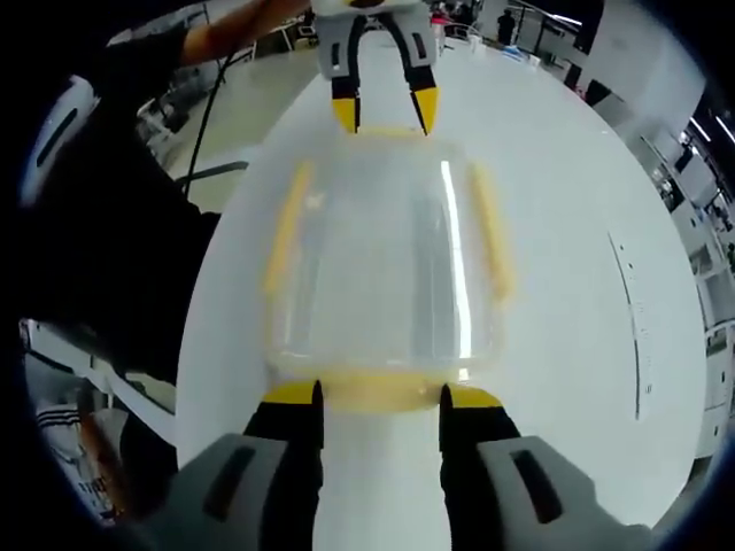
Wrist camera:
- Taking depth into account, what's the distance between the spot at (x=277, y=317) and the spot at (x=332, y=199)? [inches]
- 5.6 inches
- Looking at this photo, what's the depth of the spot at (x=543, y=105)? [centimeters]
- 45.9 centimeters
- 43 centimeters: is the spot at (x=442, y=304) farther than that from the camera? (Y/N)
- N
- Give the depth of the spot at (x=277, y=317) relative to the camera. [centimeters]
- 20.5 centimeters
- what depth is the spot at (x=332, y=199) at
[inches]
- 10.2 inches
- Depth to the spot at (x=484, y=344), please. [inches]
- 7.8 inches
